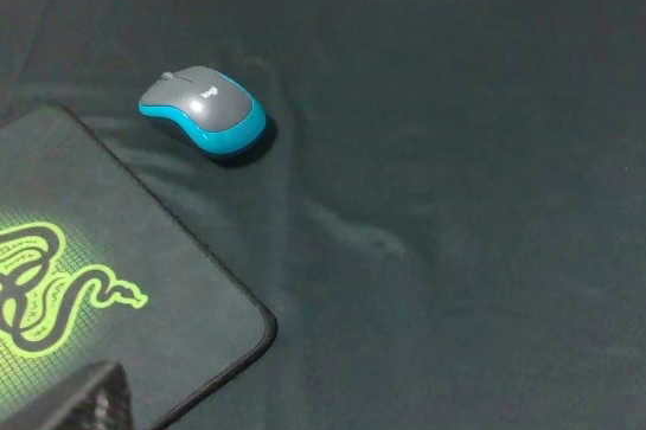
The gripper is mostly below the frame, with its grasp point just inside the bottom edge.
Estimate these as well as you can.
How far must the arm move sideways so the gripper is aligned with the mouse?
0.112 meters left.
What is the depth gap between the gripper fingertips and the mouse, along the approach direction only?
About 0.359 meters.
